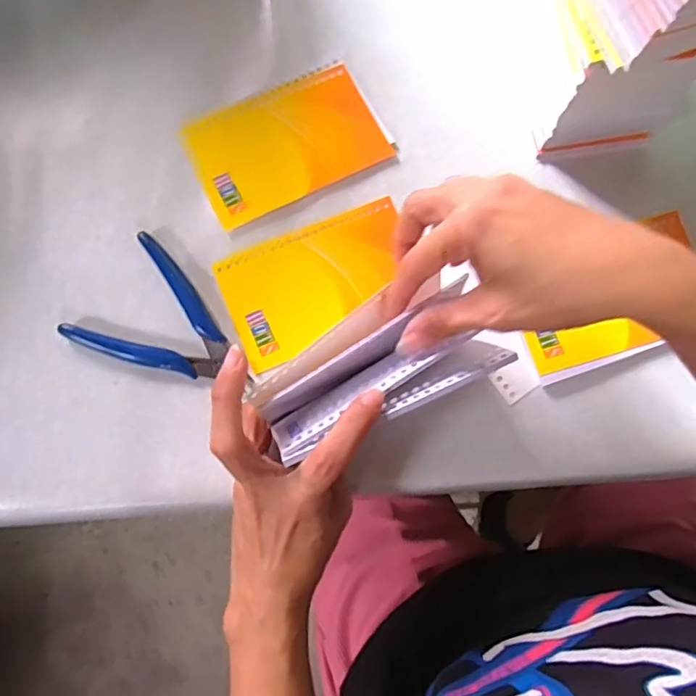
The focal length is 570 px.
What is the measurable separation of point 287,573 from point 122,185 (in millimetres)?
276

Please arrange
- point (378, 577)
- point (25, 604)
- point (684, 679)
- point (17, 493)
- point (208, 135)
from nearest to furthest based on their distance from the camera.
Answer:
point (684, 679)
point (17, 493)
point (208, 135)
point (378, 577)
point (25, 604)

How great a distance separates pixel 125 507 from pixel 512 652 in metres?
0.24

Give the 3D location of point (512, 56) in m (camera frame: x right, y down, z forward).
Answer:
(0.114, -0.201, 0.390)

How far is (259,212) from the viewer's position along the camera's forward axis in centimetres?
38.1

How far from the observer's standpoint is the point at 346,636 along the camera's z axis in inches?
18.25

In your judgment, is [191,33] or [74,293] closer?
[74,293]

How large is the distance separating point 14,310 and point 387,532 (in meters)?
0.33

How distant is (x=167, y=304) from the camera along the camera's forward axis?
367mm

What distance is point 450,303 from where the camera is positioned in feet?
0.90

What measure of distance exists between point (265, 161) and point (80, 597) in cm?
96.4

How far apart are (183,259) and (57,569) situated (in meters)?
0.90

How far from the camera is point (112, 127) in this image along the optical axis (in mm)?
401

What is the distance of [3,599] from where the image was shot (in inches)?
40.90

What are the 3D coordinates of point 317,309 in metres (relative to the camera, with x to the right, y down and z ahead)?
(-0.020, -0.025, 0.370)

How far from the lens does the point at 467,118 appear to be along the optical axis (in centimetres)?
39.9

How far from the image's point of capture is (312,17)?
42.0cm

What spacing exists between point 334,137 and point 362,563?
0.34 m

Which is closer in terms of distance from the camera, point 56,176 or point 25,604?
point 56,176

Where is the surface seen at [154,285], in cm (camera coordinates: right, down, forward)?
(-12.7, -4.1, 37.1)

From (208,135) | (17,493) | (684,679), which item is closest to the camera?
(684,679)

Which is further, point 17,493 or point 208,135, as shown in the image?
point 208,135

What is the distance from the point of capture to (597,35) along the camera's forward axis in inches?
11.85
